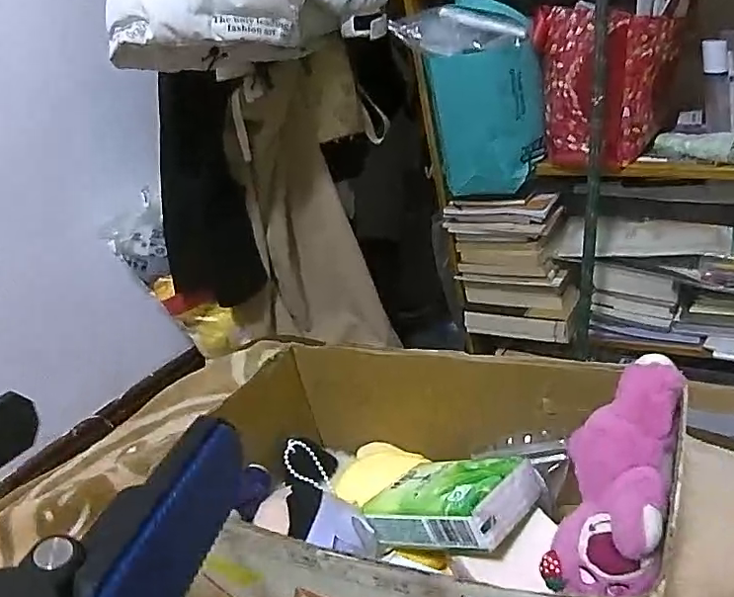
Give me the range from the camera to the pink plush bear at (x=623, y=479). Answer: 222 mm
Give me the range from the camera to the yellow plush at (x=382, y=464). Answer: 357 mm
Give me the range from the camera to the spot at (x=107, y=346). Answer: 1264 mm
Give me the range from the camera to the spot at (x=20, y=56). Answer: 1004 mm
Give me the range from the camera to the spot at (x=542, y=127). Answer: 918 mm
Give me the range from the camera to the spot at (x=668, y=557). Answer: 183 mm
How far is the spot at (x=322, y=281) from where the picture was taken? Answer: 1196 mm
Please tell me the depth of the spot at (x=251, y=298) as seen from the camera. Answer: 1180 mm
